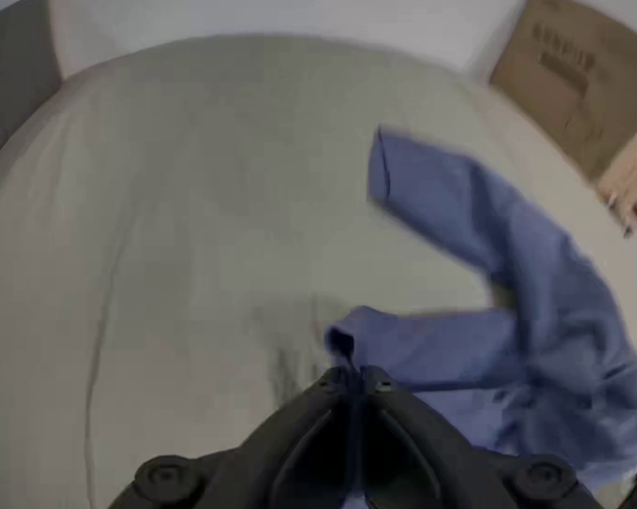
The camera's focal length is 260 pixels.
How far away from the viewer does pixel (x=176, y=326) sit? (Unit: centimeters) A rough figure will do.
16 centimeters
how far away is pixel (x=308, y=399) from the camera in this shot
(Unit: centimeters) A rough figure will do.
8 centimeters
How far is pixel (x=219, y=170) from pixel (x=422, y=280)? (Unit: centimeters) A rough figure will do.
22 centimeters
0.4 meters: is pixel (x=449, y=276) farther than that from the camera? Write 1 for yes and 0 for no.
0
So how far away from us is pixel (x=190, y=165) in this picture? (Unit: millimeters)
244 millimeters
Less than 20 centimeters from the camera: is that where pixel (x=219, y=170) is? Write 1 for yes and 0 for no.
0
